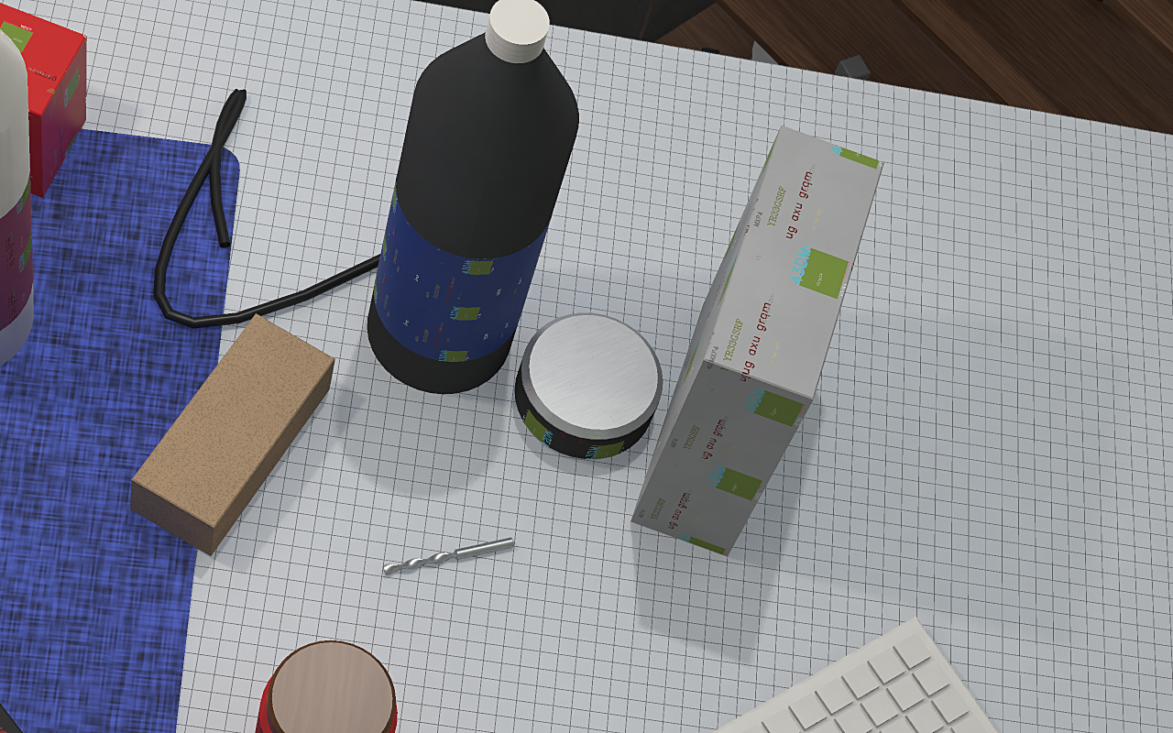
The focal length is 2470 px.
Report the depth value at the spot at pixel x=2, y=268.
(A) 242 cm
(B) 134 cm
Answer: (B) 134 cm
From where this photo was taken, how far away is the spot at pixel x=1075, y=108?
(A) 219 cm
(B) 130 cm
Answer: (A) 219 cm
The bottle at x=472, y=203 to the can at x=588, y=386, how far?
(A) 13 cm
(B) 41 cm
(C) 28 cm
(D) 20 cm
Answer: (D) 20 cm
